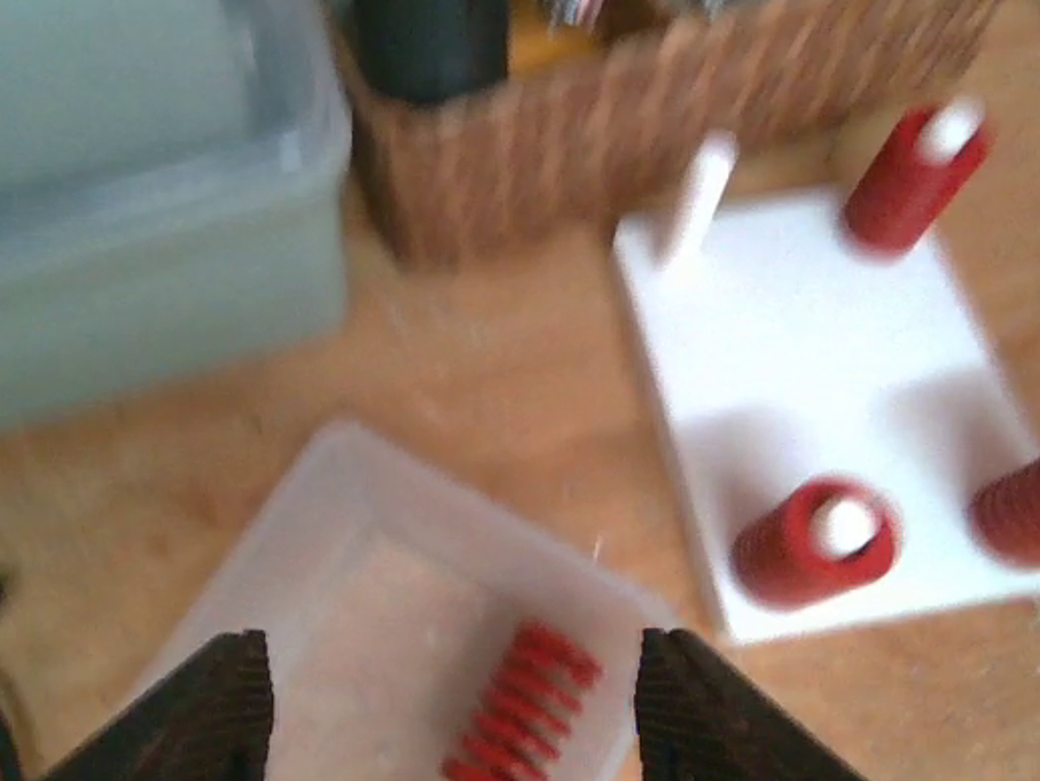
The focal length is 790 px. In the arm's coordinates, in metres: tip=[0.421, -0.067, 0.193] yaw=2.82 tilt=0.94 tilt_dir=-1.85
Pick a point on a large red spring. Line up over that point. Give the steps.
Large red spring: at (1022, 512)
Where the gripper would land: (483, 747)
Gap right in the picture ≈ 0.164 m
Gap up in the picture ≈ 0.063 m
Picture right, in the arm's axes = (cos(yaw), sin(yaw)) = (cos(2.82), sin(2.82)) = (-0.949, 0.316)
Picture up, in the arm's axes = (-sin(yaw), cos(yaw)) = (-0.316, -0.949)
Move = gap right × picture right + gap up × picture up = 0.164 × (-0.949, 0.316) + 0.063 × (-0.316, -0.949) = (-0.176, -0.008) m
New position = tip + move = (0.421, -0.067) + (-0.176, -0.008) = (0.245, -0.075) m
Distance to move = √((-0.176)² + (-0.008)²) = 0.176 m
Already lined up (within 0.02 m)? 0.176 ≥ 0.02, so no
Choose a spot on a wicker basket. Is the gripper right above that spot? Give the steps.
Wicker basket: at (473, 178)
Where the gripper would land: (483, 747)
Gap right in the picture ≈ 0.001 m
Gap up in the picture ≈ 0.178 m
Picture right, in the arm's axes = (cos(yaw), sin(yaw)) = (cos(2.82), sin(2.82)) = (-0.949, 0.316)
Picture up, in the arm's axes = (-sin(yaw), cos(yaw)) = (-0.316, -0.949)
Move = gap right × picture right + gap up × picture up = 0.001 × (-0.949, 0.316) + 0.178 × (-0.316, -0.949) = (-0.057, -0.169) m
New position = tip + move = (0.421, -0.067) + (-0.057, -0.169) = (0.364, -0.236) m
Distance to move = √((-0.057)² + (-0.169)²) = 0.178 m
Lined up (within 0.02 m)? 0.178 ≥ 0.02, so no
